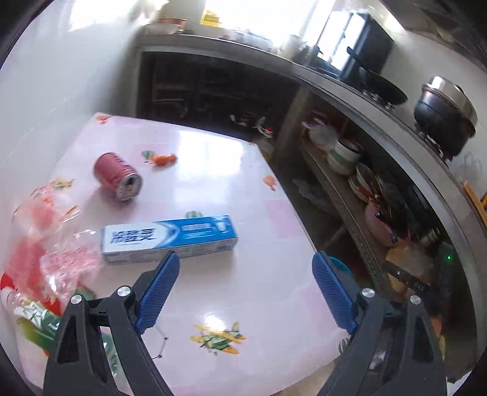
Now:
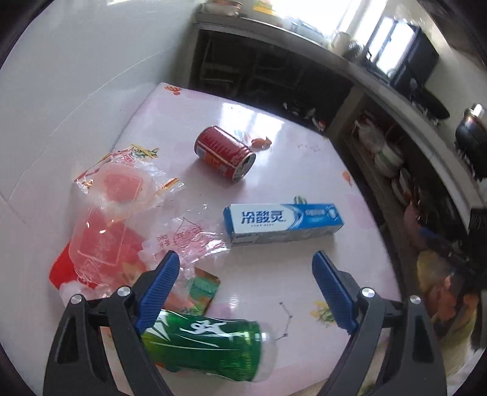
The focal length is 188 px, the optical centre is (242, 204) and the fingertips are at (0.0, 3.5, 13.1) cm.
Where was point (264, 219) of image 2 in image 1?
[133, 238]
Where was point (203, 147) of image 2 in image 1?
[98, 174]
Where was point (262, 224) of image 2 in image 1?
[130, 243]
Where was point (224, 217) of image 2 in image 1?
[104, 237]
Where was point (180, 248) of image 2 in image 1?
[65, 265]
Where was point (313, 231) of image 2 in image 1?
[194, 248]
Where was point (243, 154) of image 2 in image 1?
[122, 176]
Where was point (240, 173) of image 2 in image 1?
[130, 194]
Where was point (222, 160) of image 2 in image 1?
[107, 183]
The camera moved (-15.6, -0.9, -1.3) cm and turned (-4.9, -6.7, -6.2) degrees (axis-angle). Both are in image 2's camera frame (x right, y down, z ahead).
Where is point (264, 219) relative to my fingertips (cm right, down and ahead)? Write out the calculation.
Same point in image 1: (133, 238)
Lens distortion: too large to triangulate
Depth ≈ 25.7 cm
Right of the camera = (x - centre x) × depth / focal length = (264 - 242) × 25.7 / 188 = 3.0 cm
Down from the camera = (y - centre y) × depth / focal length = (219 - 204) × 25.7 / 188 = 2.1 cm
Offset = (right, down, depth) - fingertips = (3.0, 2.1, 25.7) - (0.0, 3.5, 13.1) = (3.0, -1.4, 12.6) cm
Would closing now pinch that exact spot? no
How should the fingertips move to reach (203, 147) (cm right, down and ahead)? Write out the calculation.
Same point in image 1: (98, 174)
Lens distortion: too large to triangulate
Depth ≈ 30.1 cm
Right of the camera ≈ -6.7 cm
Down from the camera ≈ -9.6 cm
Offset = (right, down, depth) - fingertips = (-6.7, -9.6, 30.1) - (0.0, 3.5, 13.1) = (-6.7, -13.1, 17.0) cm
Would closing now pinch that exact spot? no
